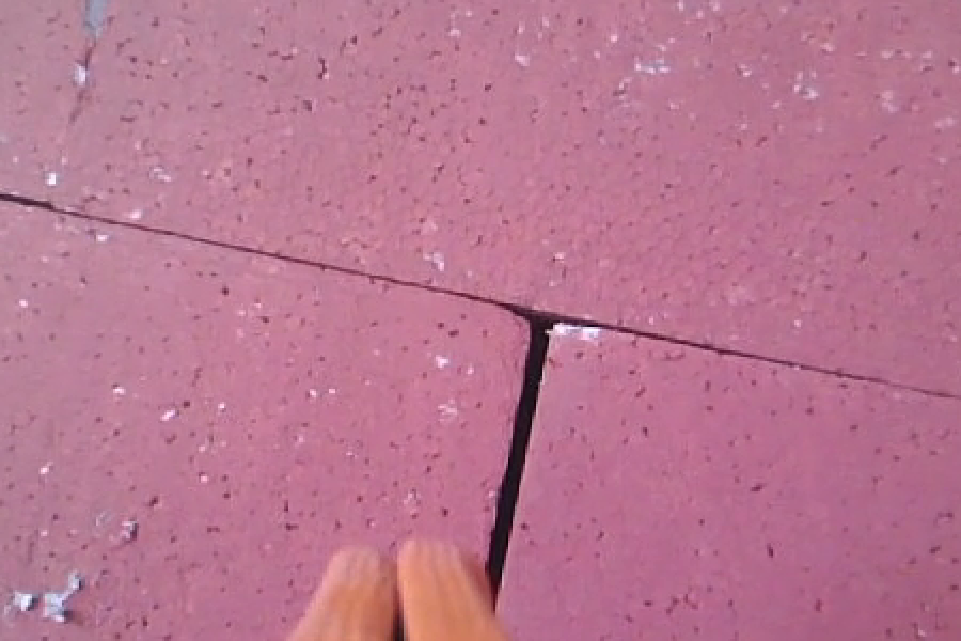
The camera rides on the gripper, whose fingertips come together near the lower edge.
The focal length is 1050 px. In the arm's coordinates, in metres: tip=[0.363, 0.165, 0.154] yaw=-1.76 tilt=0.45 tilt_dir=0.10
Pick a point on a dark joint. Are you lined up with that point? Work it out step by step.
Dark joint: at (517, 432)
Spot straight below the gripper: (465, 522)
Error right in the picture ≈ 0.011 m
Error up in the picture ≈ 0.020 m
Picture right, in the arm's axes = (cos(yaw), sin(yaw)) = (cos(-1.76), sin(-1.76)) = (-0.188, -0.982)
Picture up, in the arm's axes = (-sin(yaw), cos(yaw)) = (0.982, -0.188)
Move = error right × picture right + error up × picture up = 0.011 × (-0.188, -0.982) + 0.020 × (0.982, -0.188) = (0.018, -0.015) m
Target = tip + move = (0.363, 0.165) + (0.018, -0.015) = (0.381, 0.150) m
Distance to move = √(0.018² + (-0.015)²) = 0.023 m
Lined up (within 0.02 m)? 0.023 ≥ 0.02, so no
